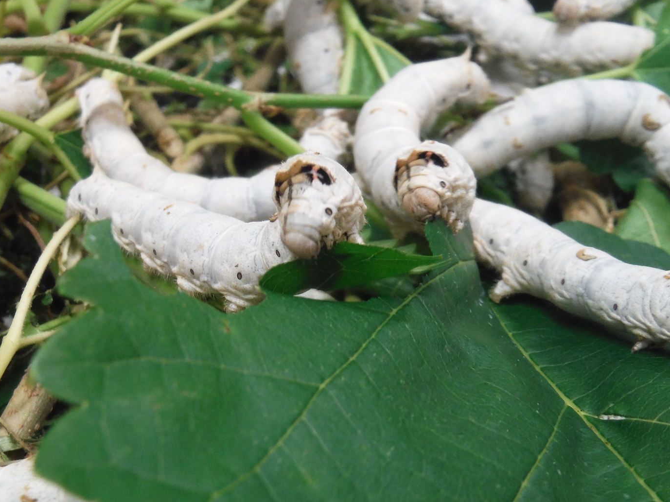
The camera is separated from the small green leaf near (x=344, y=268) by 139 millimetres.
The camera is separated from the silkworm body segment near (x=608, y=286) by 153 millimetres.
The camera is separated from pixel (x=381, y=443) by 120 millimetres.
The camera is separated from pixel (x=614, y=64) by 214 millimetres.
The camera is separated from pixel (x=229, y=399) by 113 millimetres.
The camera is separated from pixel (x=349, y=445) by 117 millimetres.
